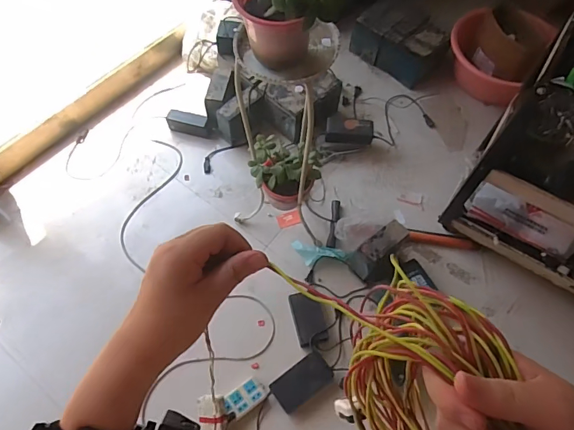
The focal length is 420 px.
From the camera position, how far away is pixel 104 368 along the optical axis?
11.09 inches

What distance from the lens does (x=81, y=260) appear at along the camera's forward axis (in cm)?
139.7

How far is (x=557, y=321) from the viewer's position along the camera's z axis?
1.291 metres

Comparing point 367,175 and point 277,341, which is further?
point 367,175

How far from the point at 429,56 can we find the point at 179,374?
55.86 inches

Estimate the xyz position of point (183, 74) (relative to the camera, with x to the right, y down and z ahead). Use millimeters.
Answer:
(-412, -561, 1687)

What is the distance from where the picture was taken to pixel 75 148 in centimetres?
155.8

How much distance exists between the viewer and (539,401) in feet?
0.731

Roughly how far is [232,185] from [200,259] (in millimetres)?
1237

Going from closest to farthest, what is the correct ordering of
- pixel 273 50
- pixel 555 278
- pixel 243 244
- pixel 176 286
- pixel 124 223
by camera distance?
1. pixel 176 286
2. pixel 243 244
3. pixel 273 50
4. pixel 555 278
5. pixel 124 223

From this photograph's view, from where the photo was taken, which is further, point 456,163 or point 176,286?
point 456,163

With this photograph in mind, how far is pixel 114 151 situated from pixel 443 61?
1.349 metres

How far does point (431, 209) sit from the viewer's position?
1.501m

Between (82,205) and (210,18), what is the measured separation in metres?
0.846

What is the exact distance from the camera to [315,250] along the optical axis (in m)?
1.379

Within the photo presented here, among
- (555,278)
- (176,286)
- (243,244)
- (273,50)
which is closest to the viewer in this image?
(176,286)

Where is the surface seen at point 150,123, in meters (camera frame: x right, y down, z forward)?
(-0.527, -0.355, 1.630)

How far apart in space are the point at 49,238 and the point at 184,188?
0.481m

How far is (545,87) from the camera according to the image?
0.859 m

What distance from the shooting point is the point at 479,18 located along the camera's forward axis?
156.6 centimetres

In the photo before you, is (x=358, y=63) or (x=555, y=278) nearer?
(x=555, y=278)

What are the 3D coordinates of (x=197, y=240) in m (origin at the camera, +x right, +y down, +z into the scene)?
(-0.065, 0.019, 0.306)

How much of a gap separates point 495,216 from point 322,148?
2.052 feet
